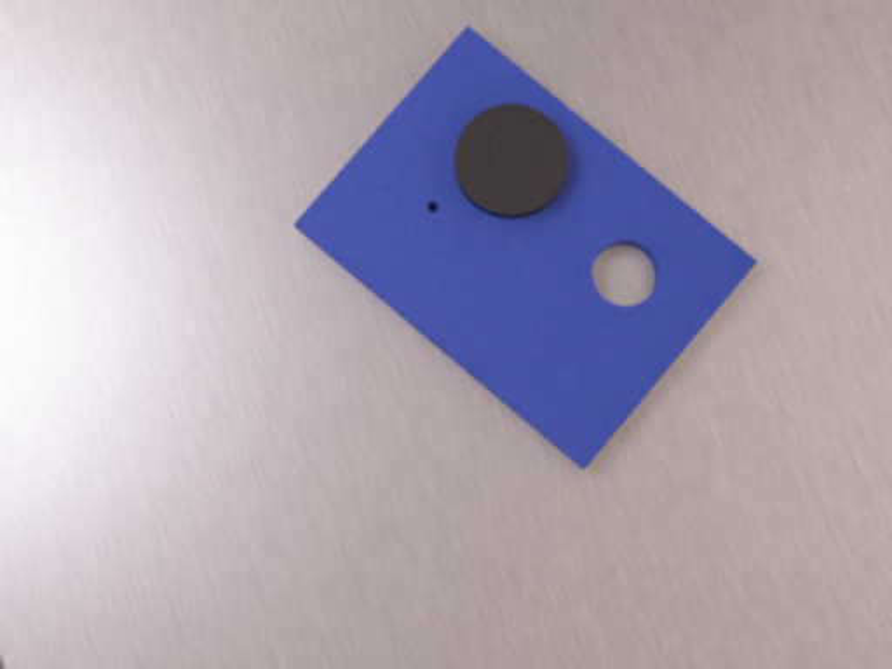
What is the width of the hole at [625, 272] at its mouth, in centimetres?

2.4 cm

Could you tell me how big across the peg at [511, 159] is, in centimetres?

4.2 cm

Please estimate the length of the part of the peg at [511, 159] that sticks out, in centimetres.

0.7 cm

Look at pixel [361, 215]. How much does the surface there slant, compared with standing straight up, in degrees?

90°

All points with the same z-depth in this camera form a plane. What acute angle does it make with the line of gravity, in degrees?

83°

